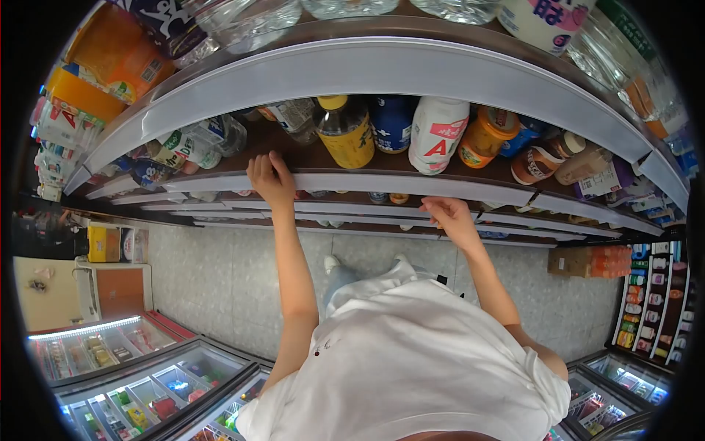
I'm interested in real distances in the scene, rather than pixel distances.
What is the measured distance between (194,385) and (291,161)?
79.65 inches

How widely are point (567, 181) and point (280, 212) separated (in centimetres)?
54.3

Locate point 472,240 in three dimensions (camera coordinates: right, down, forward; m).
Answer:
(0.187, 0.019, 0.345)

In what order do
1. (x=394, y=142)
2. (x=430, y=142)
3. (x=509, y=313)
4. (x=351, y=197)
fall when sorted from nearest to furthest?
1. (x=430, y=142)
2. (x=394, y=142)
3. (x=509, y=313)
4. (x=351, y=197)

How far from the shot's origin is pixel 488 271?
343mm

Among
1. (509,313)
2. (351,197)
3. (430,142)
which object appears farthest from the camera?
(351,197)

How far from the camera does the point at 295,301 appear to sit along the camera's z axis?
385 millimetres

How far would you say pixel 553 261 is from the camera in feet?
3.909

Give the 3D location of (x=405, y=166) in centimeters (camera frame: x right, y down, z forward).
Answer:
(7.2, -10.0, 34.7)

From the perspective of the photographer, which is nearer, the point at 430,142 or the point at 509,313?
the point at 430,142

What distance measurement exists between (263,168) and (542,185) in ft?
1.634

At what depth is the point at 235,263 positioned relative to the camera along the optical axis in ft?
5.357

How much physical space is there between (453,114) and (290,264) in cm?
35.1

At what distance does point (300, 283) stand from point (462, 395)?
324 mm

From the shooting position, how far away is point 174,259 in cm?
184.3

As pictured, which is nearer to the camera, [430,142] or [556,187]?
[430,142]

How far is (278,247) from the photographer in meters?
0.400

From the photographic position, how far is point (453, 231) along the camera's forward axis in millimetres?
352

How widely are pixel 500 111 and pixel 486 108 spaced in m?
0.021

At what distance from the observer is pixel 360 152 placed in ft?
0.965

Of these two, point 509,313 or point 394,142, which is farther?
point 509,313

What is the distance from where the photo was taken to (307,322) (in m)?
0.358

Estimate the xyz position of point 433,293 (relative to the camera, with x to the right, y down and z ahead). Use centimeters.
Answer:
(12.4, 11.1, 36.3)
